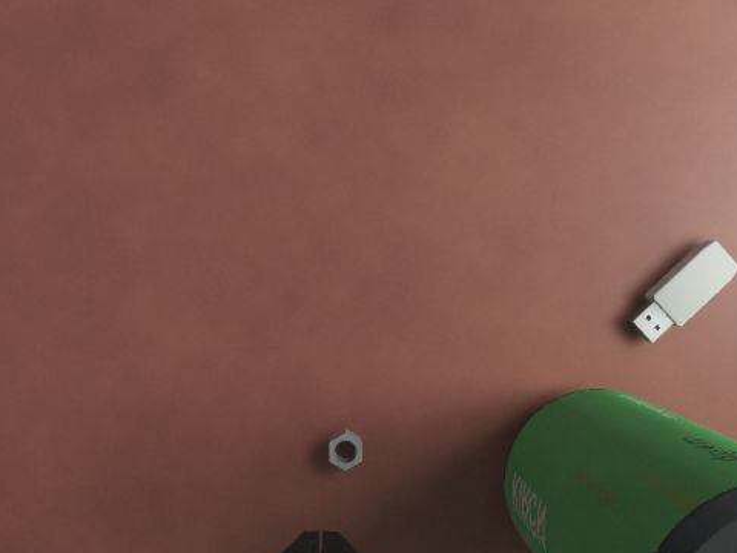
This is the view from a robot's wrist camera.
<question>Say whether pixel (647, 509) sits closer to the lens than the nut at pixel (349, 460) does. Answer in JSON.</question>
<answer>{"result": true}</answer>
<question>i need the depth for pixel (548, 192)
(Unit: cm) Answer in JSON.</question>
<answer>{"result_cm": 25.4}</answer>
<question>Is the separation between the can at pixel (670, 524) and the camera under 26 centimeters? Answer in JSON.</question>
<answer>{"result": true}</answer>
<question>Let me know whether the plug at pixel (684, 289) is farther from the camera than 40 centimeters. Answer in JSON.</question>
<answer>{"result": false}</answer>
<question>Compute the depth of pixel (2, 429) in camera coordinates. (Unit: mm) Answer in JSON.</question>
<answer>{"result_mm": 239}</answer>
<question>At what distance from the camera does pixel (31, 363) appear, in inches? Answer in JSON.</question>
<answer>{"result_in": 9.4}</answer>
